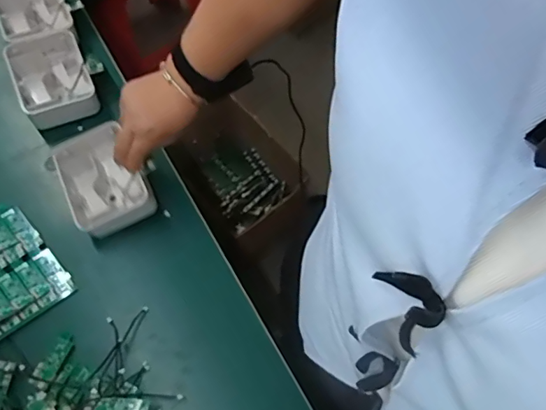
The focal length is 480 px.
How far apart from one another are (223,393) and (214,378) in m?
0.021

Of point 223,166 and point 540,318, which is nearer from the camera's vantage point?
point 540,318

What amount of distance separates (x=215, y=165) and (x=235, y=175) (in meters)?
0.068

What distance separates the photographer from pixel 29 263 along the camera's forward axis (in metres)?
0.599

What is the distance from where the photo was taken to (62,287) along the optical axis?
0.592 m

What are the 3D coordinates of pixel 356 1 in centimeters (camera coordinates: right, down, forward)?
(4.2, -10.1, 25.2)

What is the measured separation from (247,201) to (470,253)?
1036mm

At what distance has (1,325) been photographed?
0.556 m

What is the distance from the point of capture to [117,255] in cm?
70.4

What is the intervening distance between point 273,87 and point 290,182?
26.9cm

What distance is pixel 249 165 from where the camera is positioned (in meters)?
1.355

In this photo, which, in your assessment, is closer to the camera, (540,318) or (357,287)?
(540,318)

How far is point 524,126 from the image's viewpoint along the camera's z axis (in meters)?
0.188

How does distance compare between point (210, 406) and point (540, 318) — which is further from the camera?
point (210, 406)

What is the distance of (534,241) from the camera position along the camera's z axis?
0.194 meters

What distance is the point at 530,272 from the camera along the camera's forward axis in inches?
7.65

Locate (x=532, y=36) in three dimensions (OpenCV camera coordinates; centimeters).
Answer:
(9.8, -6.3, 18.6)

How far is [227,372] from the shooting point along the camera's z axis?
22.79 inches

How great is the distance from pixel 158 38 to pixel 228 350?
141.6cm

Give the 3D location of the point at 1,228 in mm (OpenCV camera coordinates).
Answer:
(-341, 31, 607)

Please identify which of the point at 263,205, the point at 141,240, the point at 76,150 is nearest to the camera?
the point at 76,150

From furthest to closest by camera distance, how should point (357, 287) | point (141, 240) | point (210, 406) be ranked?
point (141, 240)
point (210, 406)
point (357, 287)

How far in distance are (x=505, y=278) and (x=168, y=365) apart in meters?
0.459
